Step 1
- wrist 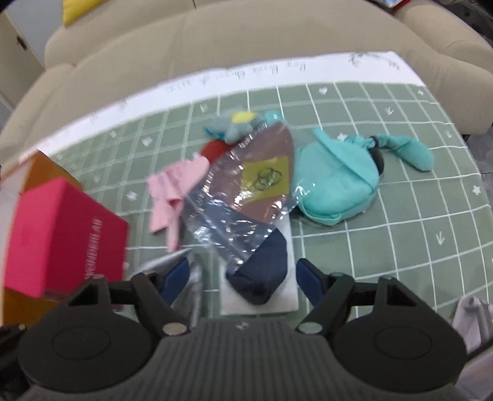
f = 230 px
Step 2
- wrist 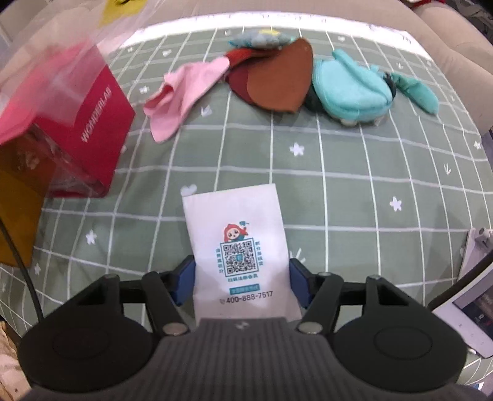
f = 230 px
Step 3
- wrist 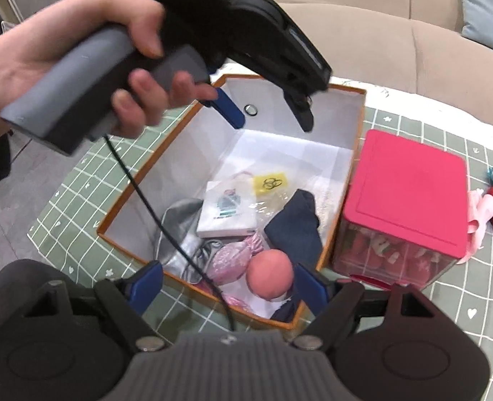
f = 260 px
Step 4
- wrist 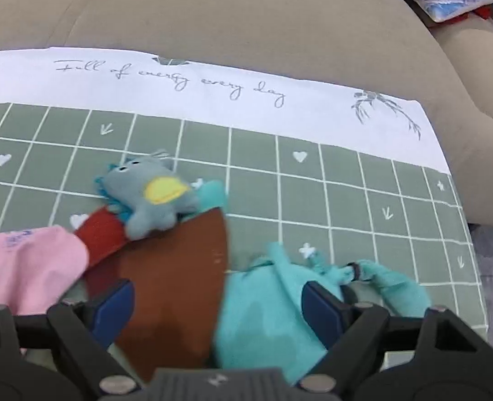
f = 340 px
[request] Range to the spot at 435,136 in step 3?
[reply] Approx. 38.2 cm.
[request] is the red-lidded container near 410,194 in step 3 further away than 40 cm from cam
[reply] No.
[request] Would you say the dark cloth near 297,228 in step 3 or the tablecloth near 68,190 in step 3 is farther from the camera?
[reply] The tablecloth.
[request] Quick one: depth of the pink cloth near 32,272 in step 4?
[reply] Approx. 19.9 cm.
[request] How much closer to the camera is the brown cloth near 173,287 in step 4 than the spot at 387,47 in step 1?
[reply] 14.0 cm.
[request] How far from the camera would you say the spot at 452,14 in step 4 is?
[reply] Approx. 61.2 cm.
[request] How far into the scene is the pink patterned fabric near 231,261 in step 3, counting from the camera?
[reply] Approx. 29.0 cm.
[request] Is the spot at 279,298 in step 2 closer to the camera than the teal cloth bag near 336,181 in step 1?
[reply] Yes.
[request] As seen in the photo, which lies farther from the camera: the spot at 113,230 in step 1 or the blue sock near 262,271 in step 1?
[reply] The spot at 113,230 in step 1.
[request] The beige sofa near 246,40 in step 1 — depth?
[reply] Approx. 43.9 cm.
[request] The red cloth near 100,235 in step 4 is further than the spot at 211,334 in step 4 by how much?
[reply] Approx. 3.2 cm.
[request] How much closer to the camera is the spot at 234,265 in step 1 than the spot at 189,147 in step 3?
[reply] 16.3 cm.
